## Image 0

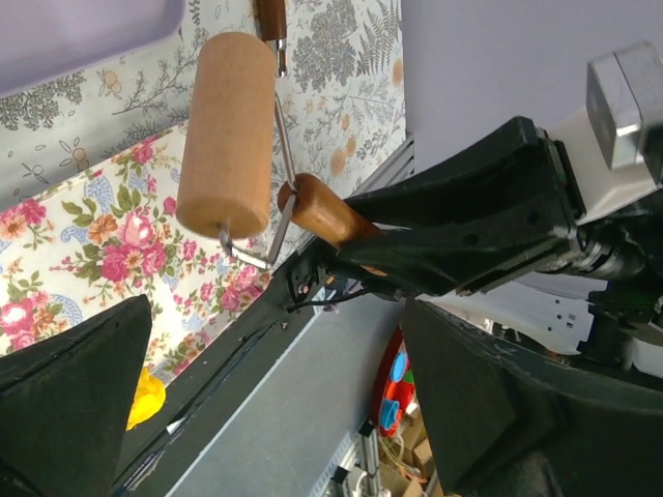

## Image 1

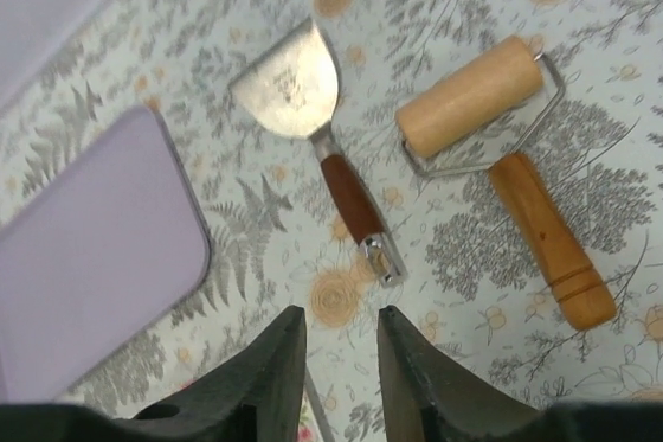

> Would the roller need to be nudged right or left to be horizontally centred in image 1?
Left
